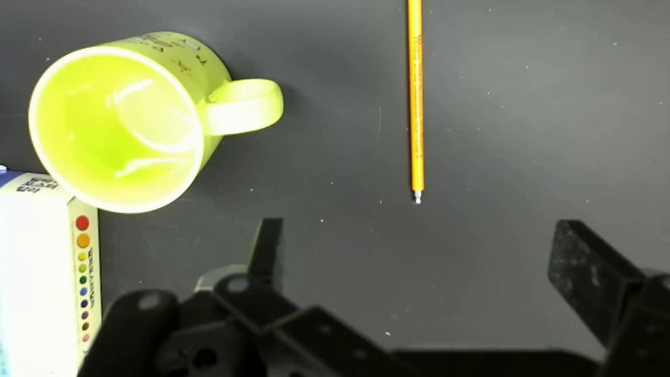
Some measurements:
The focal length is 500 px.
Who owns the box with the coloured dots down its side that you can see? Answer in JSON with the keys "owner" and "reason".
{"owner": null, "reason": "I can't tell who owns the box from a photo"}
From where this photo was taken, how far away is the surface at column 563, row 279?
Around 15.5cm.
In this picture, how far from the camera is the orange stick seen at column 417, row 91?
33.2cm from the camera.
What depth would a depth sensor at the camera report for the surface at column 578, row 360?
I'd say 9.5cm.
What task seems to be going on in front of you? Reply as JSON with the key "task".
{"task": "unclear, but possibly getting ready to pick up something from the dark table, as the gripper is open above it"}
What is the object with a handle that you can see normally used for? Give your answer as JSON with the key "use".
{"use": "holding drinks such as tea or coffee"}
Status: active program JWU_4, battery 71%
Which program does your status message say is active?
The active program is JWU_4.
